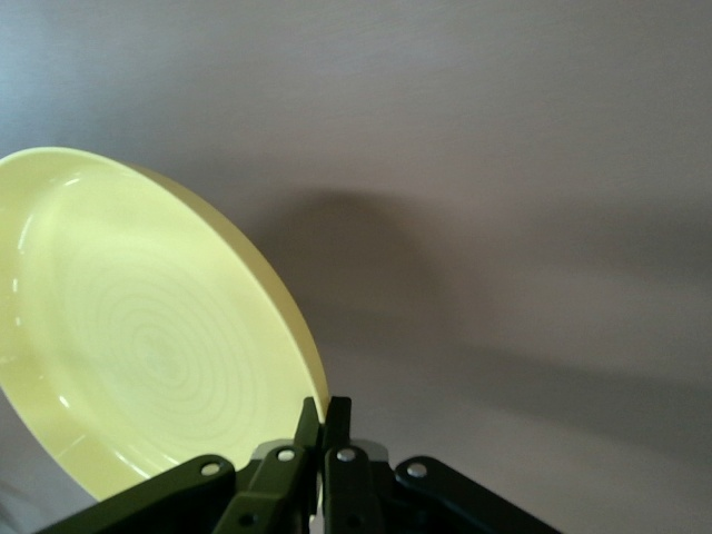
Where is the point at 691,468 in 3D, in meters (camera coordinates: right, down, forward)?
(0.165, 0.099, 0.212)

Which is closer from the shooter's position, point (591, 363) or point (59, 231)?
point (59, 231)

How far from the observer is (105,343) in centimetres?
20.6

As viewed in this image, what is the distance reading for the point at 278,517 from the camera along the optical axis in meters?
0.09

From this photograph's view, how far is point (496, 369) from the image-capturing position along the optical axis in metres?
0.24

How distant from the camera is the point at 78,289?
197 mm

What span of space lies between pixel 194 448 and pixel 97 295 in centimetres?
8.6

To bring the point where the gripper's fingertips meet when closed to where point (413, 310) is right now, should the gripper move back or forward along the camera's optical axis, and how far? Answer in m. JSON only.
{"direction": "forward", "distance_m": 0.085}

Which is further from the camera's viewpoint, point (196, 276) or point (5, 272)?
point (5, 272)

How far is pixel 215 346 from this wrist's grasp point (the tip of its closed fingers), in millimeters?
58

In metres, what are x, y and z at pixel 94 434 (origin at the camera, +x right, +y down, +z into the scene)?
(-0.138, 0.086, 0.222)

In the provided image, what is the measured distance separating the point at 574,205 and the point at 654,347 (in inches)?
3.07

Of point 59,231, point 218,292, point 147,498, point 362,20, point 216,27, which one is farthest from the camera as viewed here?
point 216,27

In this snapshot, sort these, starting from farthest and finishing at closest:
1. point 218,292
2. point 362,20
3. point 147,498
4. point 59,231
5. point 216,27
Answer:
point 216,27
point 362,20
point 59,231
point 218,292
point 147,498

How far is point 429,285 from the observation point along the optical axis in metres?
0.24

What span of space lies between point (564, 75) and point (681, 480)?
20.7 cm

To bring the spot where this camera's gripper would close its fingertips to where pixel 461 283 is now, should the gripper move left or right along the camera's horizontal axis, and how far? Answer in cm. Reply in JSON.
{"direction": "right", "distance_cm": 6.6}

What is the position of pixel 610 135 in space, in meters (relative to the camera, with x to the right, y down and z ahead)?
(0.108, -0.057, 0.183)

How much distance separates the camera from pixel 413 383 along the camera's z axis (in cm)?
26.4

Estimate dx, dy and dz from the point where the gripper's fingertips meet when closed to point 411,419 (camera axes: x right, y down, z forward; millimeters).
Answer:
(44, 37, 110)

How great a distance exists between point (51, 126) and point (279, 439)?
0.33m

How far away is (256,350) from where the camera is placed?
169 mm

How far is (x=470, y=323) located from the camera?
23.7 centimetres

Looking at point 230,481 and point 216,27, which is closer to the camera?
point 230,481

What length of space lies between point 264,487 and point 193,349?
97 millimetres

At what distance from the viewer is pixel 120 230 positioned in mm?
173

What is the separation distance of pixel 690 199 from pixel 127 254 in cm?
23.6
